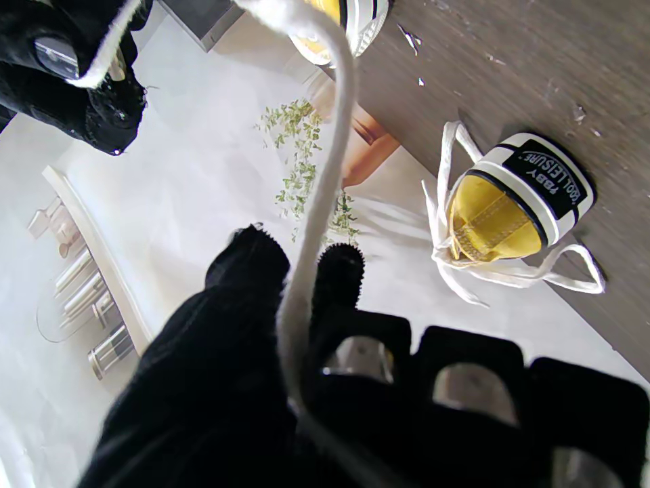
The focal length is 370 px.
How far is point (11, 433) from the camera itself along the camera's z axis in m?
0.727

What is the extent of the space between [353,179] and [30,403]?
0.747 m

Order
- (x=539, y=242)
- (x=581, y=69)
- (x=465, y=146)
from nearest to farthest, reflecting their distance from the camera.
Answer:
1. (x=581, y=69)
2. (x=539, y=242)
3. (x=465, y=146)

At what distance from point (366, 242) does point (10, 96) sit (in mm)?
420

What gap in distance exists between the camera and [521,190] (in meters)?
0.177

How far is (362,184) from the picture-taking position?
1.811ft

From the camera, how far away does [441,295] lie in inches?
18.94

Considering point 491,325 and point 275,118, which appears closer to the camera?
point 491,325

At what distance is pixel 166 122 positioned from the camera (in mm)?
701

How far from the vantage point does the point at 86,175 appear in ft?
2.446

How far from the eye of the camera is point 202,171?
2.162 feet

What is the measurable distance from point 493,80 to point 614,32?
0.081m

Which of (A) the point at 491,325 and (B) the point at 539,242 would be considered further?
(A) the point at 491,325

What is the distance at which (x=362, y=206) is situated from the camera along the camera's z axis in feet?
1.790

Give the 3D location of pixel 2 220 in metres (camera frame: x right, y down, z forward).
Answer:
(-0.677, -0.048, 0.809)

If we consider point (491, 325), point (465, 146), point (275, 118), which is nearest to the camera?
point (465, 146)

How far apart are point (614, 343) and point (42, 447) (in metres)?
0.940

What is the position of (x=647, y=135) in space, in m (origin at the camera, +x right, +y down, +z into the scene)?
(0.113, -0.038, 0.125)

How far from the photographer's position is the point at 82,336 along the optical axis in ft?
2.278

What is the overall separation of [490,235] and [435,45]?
113 millimetres

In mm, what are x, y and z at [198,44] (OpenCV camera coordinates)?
(-230, -361, 704)

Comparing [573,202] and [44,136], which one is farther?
[44,136]

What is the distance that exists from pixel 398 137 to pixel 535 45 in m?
0.369
